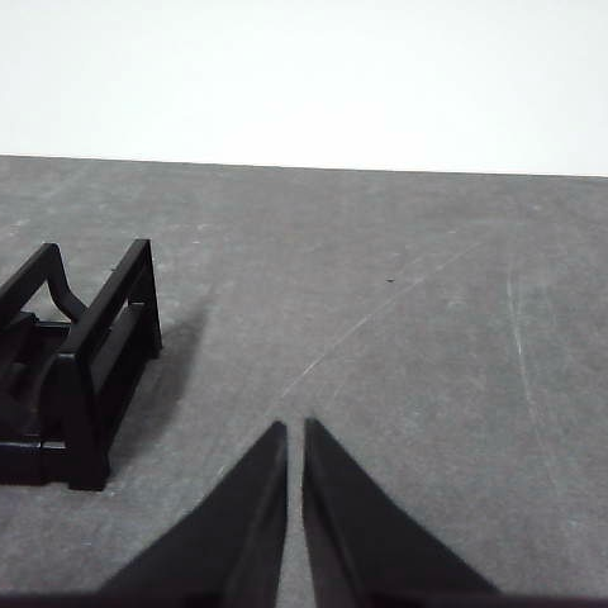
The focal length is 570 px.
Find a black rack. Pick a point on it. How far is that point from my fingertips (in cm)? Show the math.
Where the fingertips would meet: pixel (298, 439), depth ≈ 12.3 cm
Black rack: pixel (3, 395), depth ≈ 26.5 cm
Ahead = object depth − fingertip depth = 26.5 − 12.3 = 14.2 cm
Right of the fingertips ≈ -13.5 cm
Down from the fingertips ≈ 1.4 cm
Total distance = √(ahead² + right² + down²) = √(14.2² + (-13.5)² + 1.4²) = 19.6 cm
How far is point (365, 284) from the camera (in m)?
0.461
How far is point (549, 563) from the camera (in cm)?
24.6
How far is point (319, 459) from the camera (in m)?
0.100
